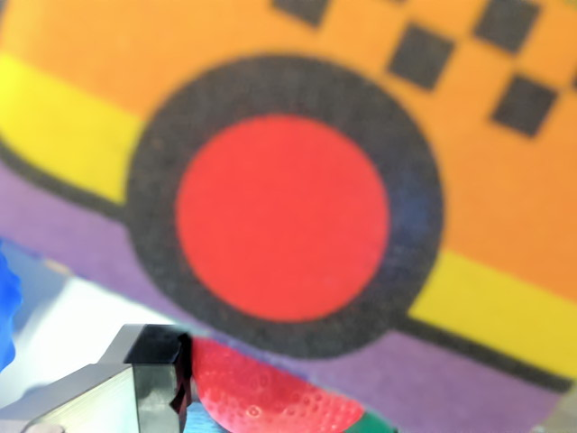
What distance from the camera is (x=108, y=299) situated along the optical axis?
0.425 feet

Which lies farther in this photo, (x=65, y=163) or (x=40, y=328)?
(x=40, y=328)

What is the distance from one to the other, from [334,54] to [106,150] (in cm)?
1.8

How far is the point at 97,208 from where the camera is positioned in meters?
0.037

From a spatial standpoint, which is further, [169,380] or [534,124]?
[169,380]

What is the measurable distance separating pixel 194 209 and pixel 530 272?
27mm

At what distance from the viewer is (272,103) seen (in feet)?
0.108

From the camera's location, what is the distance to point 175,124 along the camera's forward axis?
0.034 m

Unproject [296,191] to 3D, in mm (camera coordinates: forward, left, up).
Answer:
(35, 0, 2)

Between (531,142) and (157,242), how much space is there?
0.096 feet

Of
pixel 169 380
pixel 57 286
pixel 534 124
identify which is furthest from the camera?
pixel 57 286

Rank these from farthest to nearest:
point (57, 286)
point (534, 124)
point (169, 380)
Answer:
point (57, 286) → point (169, 380) → point (534, 124)

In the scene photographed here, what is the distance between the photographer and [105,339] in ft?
0.437

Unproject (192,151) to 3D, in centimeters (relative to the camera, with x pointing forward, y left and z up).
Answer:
(3.5, 0.8, 0.5)

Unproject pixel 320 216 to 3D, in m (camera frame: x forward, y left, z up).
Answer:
(0.035, -0.002, 0.000)

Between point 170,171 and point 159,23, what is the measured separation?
0.010 m

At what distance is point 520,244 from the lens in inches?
1.38

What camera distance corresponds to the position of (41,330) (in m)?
0.134

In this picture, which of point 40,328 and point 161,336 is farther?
point 40,328

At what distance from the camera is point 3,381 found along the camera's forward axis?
5.47 inches

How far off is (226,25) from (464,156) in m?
0.019

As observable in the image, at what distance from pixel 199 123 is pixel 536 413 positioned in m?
0.037

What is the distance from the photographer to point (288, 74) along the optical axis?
1.27 inches
